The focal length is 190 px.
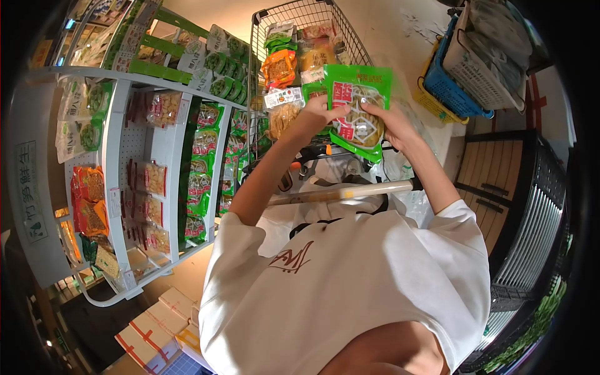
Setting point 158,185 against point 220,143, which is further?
point 220,143

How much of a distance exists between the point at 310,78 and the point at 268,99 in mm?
223

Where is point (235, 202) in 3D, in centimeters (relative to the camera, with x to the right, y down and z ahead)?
(-10.5, 2.2, 36.6)

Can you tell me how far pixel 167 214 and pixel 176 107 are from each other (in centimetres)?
44.8

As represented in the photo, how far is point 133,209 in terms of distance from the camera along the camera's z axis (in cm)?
67.5

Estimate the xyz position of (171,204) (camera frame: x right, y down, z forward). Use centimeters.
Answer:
(-48.3, 5.1, 68.2)

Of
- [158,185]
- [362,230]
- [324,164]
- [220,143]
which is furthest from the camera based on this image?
[324,164]

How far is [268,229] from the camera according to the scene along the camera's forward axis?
1638 millimetres

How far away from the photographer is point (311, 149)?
18.85 inches

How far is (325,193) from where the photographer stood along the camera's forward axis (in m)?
0.46

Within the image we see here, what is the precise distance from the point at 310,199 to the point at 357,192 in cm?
11.5

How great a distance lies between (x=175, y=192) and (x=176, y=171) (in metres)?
0.09

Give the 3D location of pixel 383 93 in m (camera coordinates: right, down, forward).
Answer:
(0.180, -0.187, 0.299)

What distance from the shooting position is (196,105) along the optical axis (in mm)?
779

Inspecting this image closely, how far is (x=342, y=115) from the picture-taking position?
0.34m

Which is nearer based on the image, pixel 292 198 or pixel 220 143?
pixel 292 198

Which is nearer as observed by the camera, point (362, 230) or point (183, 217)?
point (362, 230)

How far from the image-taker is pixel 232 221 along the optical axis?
1.068 ft

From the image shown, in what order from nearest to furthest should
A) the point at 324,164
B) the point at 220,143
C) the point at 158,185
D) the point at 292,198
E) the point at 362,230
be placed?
the point at 362,230, the point at 292,198, the point at 158,185, the point at 220,143, the point at 324,164

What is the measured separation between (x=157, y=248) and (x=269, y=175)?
31.11 inches

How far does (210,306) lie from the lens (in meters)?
0.20

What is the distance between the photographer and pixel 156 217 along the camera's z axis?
73.6 cm

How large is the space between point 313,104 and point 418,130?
1.17 metres
